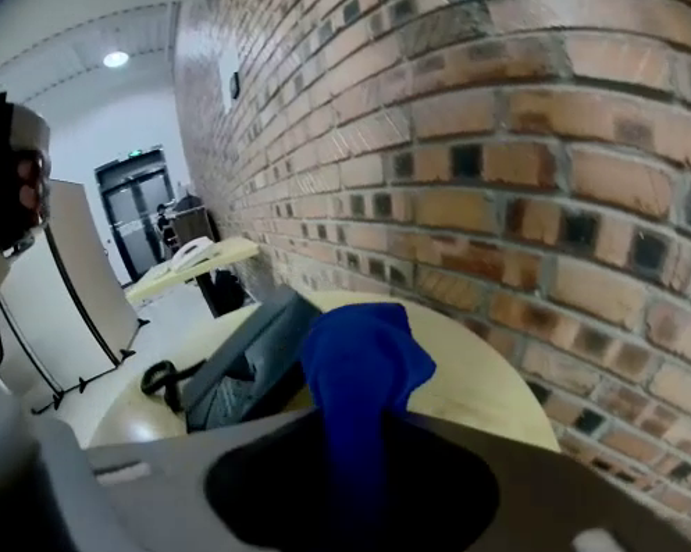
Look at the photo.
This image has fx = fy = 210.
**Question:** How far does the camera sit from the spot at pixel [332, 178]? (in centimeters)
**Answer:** around 43.6 cm

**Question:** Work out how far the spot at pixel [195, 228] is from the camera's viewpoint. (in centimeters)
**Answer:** around 224.2 cm

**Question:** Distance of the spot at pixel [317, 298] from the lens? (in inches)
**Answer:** around 17.6 in

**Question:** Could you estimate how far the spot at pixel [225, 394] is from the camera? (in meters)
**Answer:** around 0.163 m

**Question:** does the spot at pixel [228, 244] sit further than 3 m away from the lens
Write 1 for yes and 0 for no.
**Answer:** 0

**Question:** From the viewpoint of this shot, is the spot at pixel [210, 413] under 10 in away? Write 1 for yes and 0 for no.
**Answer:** 1

